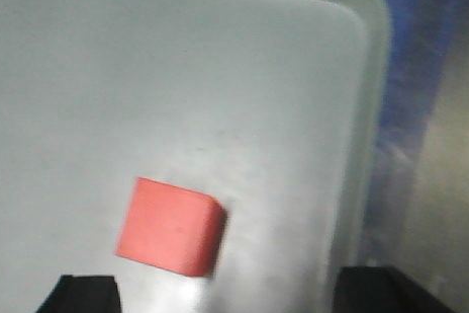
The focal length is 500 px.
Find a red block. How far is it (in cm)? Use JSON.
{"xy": [173, 228], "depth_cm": 21.2}
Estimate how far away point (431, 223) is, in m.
0.231
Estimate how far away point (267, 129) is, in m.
0.248
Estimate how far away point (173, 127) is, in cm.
25.6
